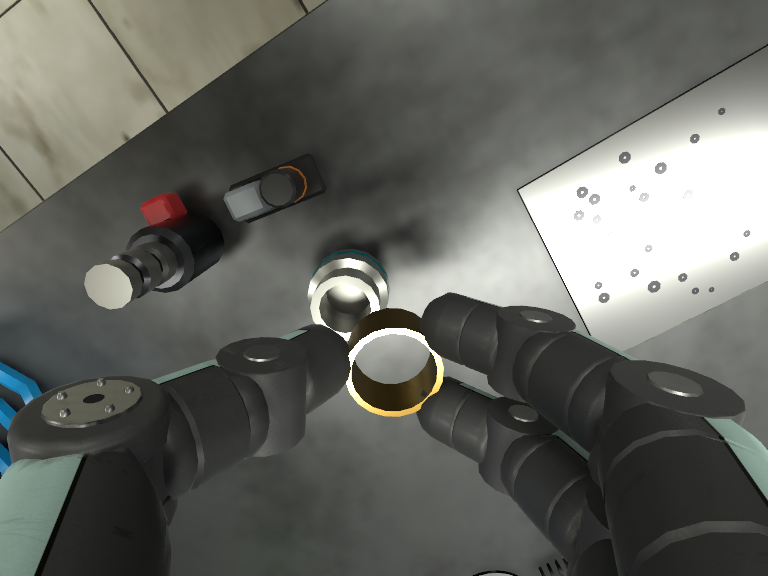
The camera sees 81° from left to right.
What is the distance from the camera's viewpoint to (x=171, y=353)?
25.5 centimetres

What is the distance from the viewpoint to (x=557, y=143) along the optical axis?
218mm

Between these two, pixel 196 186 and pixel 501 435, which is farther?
pixel 196 186

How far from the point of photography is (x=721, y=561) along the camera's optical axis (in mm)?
49

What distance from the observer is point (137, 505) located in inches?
2.79

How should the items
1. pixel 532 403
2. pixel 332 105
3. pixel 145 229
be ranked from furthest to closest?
pixel 332 105 → pixel 145 229 → pixel 532 403

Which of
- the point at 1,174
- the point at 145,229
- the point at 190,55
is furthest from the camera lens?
the point at 1,174

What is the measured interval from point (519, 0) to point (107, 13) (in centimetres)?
115.8

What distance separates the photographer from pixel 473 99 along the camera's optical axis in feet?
0.697

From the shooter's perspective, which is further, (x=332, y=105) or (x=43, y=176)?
(x=43, y=176)

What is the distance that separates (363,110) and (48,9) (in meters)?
1.206

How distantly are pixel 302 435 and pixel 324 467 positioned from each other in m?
0.167

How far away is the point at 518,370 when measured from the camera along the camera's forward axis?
0.378 feet

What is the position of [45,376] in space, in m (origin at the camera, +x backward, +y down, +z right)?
(-0.260, 0.051, -0.195)

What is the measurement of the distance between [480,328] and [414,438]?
16.3 cm

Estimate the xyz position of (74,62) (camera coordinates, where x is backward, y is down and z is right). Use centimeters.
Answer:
(-103.8, -51.8, -71.0)

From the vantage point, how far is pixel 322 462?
0.907ft

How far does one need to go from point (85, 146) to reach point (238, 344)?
1.237 metres

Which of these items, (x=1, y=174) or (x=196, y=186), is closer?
(x=196, y=186)

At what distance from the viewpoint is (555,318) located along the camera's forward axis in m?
0.126

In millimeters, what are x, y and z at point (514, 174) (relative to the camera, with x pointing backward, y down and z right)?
(-223, -56, 64)

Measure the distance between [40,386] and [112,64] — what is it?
1053mm

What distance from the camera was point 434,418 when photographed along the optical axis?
145 millimetres
